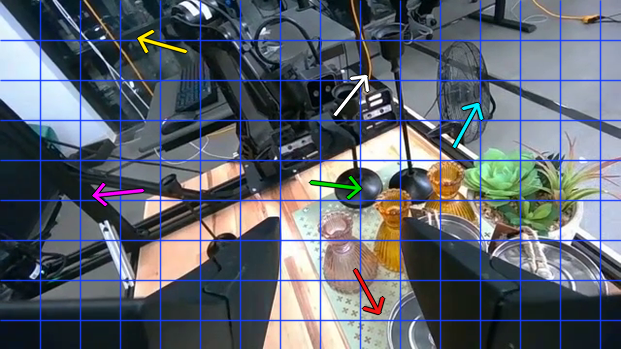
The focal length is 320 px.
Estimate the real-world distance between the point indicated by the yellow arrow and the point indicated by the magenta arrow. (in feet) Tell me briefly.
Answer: Estimated: 11.0 feet.
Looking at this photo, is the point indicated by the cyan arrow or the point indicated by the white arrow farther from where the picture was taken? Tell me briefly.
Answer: the point indicated by the white arrow
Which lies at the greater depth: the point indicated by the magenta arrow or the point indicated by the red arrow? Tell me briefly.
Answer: The farther one is the point indicated by the magenta arrow.
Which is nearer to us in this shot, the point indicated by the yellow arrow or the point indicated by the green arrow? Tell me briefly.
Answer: The point indicated by the green arrow, by the look of it.
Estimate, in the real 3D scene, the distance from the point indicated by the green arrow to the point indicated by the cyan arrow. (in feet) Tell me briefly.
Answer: 5.8 feet
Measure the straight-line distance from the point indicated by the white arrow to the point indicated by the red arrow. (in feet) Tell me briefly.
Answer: approx 8.8 feet
